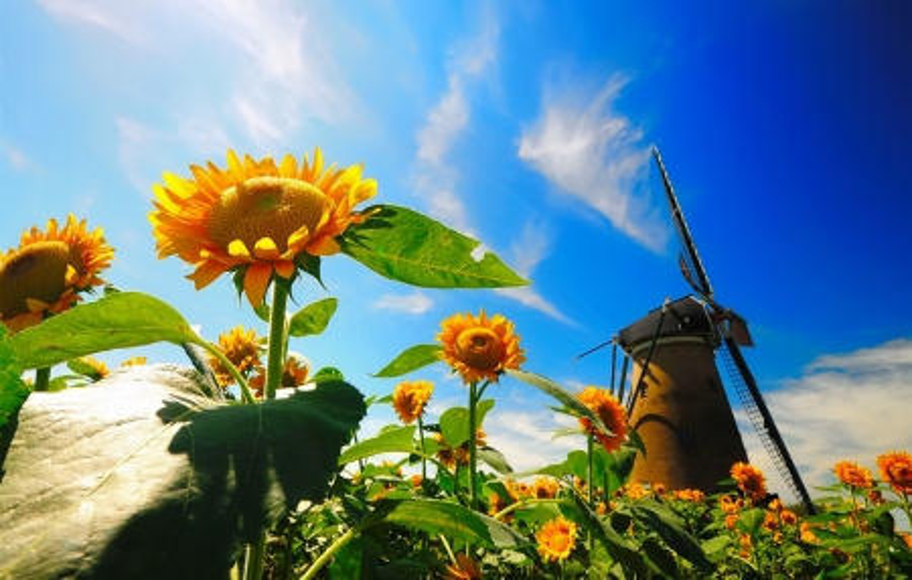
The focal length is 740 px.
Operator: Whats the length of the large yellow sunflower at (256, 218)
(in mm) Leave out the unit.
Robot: 227
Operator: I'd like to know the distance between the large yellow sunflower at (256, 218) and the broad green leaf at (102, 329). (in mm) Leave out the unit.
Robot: 184
